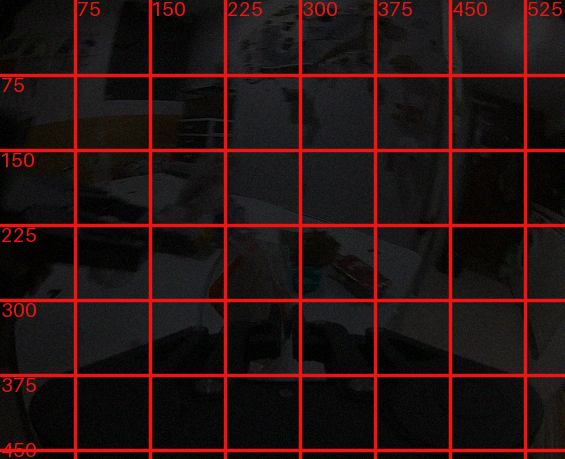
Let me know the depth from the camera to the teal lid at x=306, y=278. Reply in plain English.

39 cm or so.

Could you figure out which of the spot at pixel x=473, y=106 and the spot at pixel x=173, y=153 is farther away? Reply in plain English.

The spot at pixel x=473, y=106, by depth.

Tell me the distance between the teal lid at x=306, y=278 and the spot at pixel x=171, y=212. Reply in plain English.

About 24 cm apart.

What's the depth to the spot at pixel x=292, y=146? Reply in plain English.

Depth: 128 cm.

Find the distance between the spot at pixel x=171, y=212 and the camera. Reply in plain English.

Around 21 cm.

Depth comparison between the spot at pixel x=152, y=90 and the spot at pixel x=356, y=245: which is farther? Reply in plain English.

The spot at pixel x=152, y=90 is farther.

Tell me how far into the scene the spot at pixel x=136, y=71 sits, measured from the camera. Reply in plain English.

Roughly 130 cm from the viewpoint.

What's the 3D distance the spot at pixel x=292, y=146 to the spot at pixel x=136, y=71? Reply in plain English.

I get 129 cm.

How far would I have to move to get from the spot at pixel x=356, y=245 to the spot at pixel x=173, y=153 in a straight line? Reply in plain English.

Somewhere around 151 cm.

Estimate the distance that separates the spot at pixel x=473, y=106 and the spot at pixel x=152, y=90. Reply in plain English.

Roughly 296 cm in a straight line.

